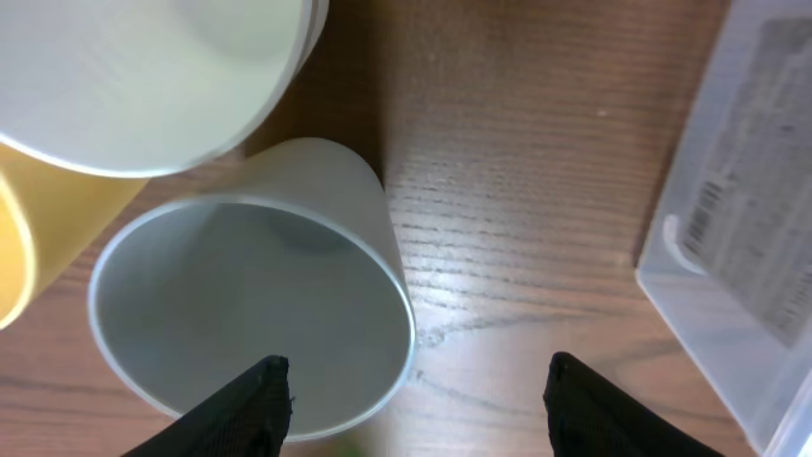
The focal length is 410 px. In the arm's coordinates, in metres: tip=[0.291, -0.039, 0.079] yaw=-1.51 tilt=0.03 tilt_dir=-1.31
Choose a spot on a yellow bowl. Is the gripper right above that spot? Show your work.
Yellow bowl: at (37, 216)
Going straight down, the gripper lands at: (403, 343)
Offset right in the picture ≈ -0.076 m
Offset up in the picture ≈ 0.037 m
Picture right, in the arm's axes = (cos(yaw), sin(yaw)) = (cos(-1.51), sin(-1.51)) = (0.061, -0.998)
Picture up, in the arm's axes = (-sin(yaw), cos(yaw)) = (0.998, 0.061)
Move = offset right * picture right + offset up * picture up = -0.076 * (0.061, -0.998) + 0.037 * (0.998, 0.061) = (0.032, 0.078) m
New position = tip + move = (0.291, -0.039) + (0.032, 0.078) = (0.323, 0.039) m
Length of the move = sqrt(0.032^2 + 0.078^2) = 0.084 m
Lined up (within 0.02 m)? 0.084 >= 0.02, so no
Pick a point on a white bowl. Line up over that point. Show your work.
White bowl: at (152, 64)
Going straight down, the gripper lands at: (403, 343)
Offset right in the picture ≈ -0.066 m
Offset up in the picture ≈ 0.064 m
Picture right, in the arm's axes = (cos(yaw), sin(yaw)) = (cos(-1.51), sin(-1.51)) = (0.061, -0.998)
Picture up, in the arm's axes = (-sin(yaw), cos(yaw)) = (0.998, 0.061)
Move = offset right * picture right + offset up * picture up = -0.066 * (0.061, -0.998) + 0.064 * (0.998, 0.061) = (0.060, 0.070) m
New position = tip + move = (0.291, -0.039) + (0.060, 0.070) = (0.351, 0.031) m
Length of the move = sqrt(0.060^2 + 0.070^2) = 0.092 m
Lined up before the move (within 0.02 m)? 0.092 >= 0.02, so no
